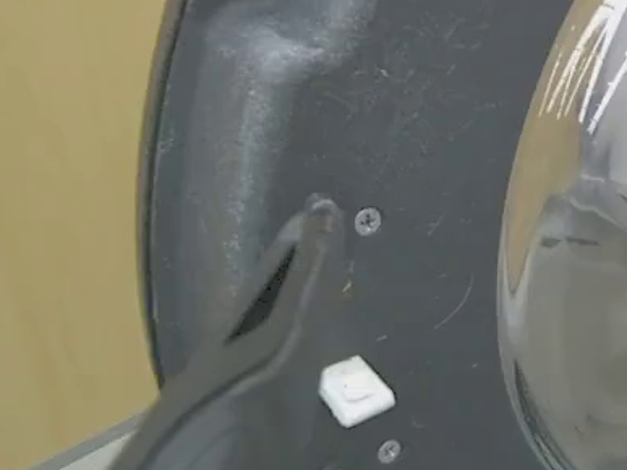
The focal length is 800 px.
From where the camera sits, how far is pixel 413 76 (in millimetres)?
208

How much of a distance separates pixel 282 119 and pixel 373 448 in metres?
0.108

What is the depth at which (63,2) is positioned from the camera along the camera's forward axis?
726mm

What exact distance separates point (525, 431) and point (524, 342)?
4.0cm

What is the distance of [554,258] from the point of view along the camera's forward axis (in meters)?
0.234

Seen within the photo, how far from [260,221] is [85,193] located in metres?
0.607

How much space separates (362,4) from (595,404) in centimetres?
14.9

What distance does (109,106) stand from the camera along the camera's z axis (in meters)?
0.774

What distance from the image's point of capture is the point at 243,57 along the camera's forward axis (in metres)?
0.199

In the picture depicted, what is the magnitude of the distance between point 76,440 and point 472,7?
734mm

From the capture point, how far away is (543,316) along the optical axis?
0.797ft

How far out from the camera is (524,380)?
0.256 metres

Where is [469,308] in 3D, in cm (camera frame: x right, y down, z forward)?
(4.7, 2.3, 24.3)

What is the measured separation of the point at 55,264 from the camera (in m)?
0.784

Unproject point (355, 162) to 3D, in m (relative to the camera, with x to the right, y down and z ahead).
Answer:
(0.011, -0.019, 0.211)

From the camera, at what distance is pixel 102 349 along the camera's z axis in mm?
835

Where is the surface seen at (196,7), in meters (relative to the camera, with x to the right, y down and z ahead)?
(-0.028, -0.056, 0.205)

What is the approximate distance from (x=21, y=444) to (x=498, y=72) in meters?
0.707
